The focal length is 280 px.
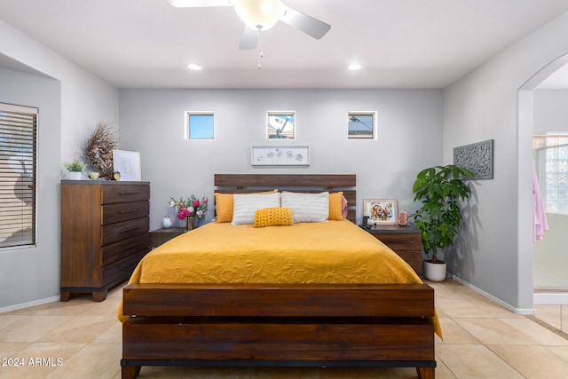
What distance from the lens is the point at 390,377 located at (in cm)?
176

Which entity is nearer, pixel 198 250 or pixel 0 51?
pixel 198 250

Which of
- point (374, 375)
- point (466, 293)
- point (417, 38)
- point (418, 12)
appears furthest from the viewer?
point (466, 293)

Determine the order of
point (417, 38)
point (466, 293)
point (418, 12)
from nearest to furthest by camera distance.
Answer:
point (418, 12) → point (417, 38) → point (466, 293)

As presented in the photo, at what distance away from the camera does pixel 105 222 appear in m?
2.95

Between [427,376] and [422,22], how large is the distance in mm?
2610

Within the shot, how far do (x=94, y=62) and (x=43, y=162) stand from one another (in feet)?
4.05

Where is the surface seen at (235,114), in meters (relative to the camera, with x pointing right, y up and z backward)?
(-0.69, 1.06, -3.96)

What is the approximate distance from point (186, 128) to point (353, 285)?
3.26m

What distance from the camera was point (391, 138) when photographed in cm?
396

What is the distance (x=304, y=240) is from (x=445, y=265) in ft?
8.13

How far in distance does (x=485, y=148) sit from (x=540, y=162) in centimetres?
148

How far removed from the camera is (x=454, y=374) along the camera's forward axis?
179cm

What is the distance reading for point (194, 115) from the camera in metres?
4.05

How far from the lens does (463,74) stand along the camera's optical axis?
11.2 feet

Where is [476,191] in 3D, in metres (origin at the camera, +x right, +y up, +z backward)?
(2.26, -0.02, -3.27)

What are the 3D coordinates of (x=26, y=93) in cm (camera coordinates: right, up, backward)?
(-259, 96, -279)

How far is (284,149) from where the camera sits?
393 cm

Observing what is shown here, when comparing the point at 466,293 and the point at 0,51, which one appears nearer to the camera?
the point at 0,51

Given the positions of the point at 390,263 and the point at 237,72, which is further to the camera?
the point at 237,72

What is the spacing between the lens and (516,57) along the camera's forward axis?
8.71 feet

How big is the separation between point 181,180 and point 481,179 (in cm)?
379

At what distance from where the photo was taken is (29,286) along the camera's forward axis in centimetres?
280
